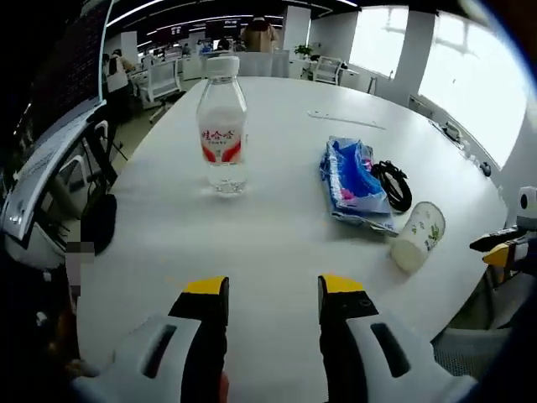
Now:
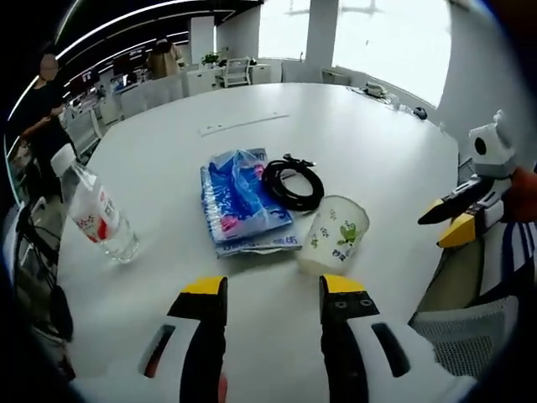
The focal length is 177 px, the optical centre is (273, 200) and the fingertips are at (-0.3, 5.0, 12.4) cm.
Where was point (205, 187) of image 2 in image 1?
[330, 159]
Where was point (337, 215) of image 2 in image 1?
[430, 216]
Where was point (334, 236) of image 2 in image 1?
[427, 231]
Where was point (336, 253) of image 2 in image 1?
[426, 243]
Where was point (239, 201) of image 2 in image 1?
[359, 180]
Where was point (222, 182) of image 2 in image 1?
[342, 161]
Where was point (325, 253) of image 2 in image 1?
[421, 240]
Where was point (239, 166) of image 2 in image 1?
[359, 154]
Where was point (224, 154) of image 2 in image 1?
[345, 139]
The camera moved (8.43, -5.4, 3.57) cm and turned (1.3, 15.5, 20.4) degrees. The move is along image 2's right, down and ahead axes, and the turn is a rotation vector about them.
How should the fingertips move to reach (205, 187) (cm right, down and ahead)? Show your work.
In image 1: (330, 159)
Lens distortion: too large to triangulate
Depth ≈ 23.3 cm
Right of the camera ≈ -9.5 cm
Down from the camera ≈ -1.8 cm
Offset = (right, down, depth) − fingertips = (-9.5, -1.8, 23.3) − (-0.3, 5.0, 12.4) = (-9.2, -6.8, 10.9) cm
Is that point where the fingertips would close? no
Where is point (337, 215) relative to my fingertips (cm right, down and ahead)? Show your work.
In image 1: (430, 216)
Lens distortion: too large to triangulate
Depth ≈ 17.6 cm
Right of the camera ≈ 6.7 cm
Down from the camera ≈ 1.6 cm
Offset = (right, down, depth) − fingertips = (6.7, 1.6, 17.6) − (-0.3, 5.0, 12.4) = (7.0, -3.4, 5.2) cm
Is that point where the fingertips would close? no
